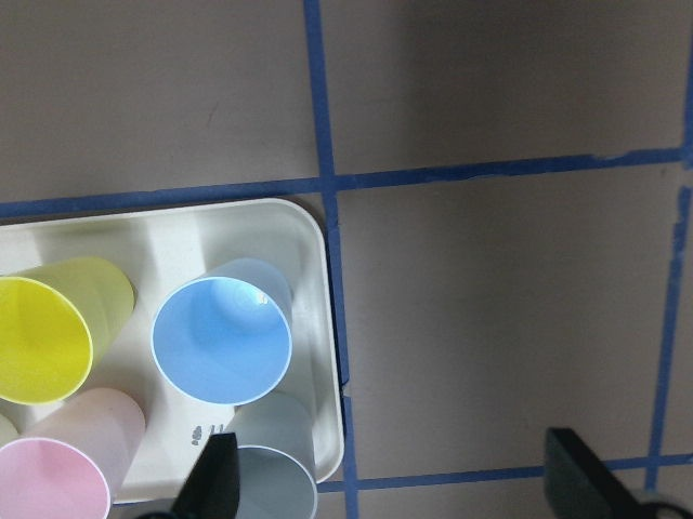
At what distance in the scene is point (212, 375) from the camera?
11.75 inches

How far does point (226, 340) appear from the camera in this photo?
334 millimetres

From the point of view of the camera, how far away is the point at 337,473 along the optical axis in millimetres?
394

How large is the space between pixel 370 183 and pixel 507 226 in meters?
0.098

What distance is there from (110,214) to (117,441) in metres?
0.149

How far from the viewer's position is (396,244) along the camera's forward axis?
13.58 inches

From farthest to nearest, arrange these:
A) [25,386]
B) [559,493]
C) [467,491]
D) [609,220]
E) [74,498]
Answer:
[467,491] → [609,220] → [74,498] → [25,386] → [559,493]

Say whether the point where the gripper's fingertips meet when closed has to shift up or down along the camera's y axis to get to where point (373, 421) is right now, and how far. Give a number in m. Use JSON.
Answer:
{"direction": "down", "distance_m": 0.064}

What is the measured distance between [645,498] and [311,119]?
39.7 centimetres

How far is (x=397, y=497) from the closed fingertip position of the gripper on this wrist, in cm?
27.6

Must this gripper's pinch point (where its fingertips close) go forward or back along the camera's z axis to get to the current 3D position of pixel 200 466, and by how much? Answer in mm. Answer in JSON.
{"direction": "back", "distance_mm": 36}

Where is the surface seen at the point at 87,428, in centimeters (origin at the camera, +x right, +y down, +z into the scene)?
(-16.4, 10.5, 31.3)

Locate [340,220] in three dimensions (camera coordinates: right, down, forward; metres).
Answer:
(-0.006, -0.028, 0.340)

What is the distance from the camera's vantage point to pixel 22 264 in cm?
34.2

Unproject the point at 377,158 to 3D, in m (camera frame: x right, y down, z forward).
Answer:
(0.018, -0.068, 0.329)

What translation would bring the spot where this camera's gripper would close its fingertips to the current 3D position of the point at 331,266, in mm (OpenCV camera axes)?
(-25, -54, 189)

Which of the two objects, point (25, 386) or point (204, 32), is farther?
point (204, 32)

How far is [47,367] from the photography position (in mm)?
286

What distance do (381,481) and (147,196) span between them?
0.277 m

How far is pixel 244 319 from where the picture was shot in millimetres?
349

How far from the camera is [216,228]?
338 mm

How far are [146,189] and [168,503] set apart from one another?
24.3 cm

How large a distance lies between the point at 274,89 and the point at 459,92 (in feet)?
0.383

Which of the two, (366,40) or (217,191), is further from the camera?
(217,191)

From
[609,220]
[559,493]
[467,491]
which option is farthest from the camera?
[467,491]

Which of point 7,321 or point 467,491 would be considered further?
point 467,491

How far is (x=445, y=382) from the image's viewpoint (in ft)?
1.227
